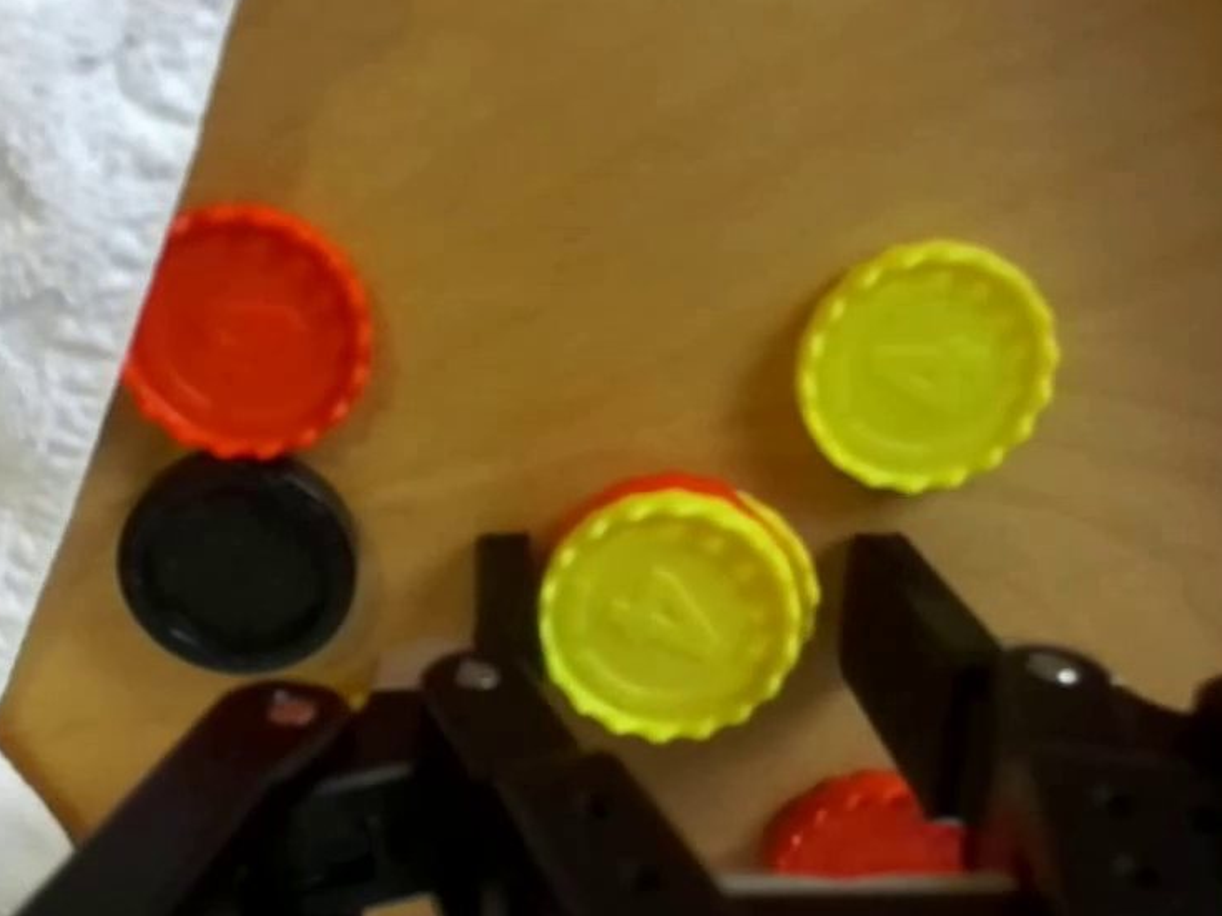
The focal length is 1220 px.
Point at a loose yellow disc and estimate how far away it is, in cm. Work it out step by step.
Position in the image: (928, 366)
Opposite edges: (825, 455), (1027, 276)
Apparent size = sqrt((1027 - 825)**2 + (455 - 276)**2) = 270 px
Real size ~ 3.2 cm
Depth = focal length * real size / apparent size = 1220 * 3.2 / 270 = 14.5 cm
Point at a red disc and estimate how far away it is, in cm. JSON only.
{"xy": [850, 822], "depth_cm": 18.0}
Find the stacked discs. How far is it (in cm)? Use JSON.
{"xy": [675, 622], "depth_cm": 15.7}
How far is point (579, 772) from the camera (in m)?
0.101
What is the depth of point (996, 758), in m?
0.117
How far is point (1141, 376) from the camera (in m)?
0.157
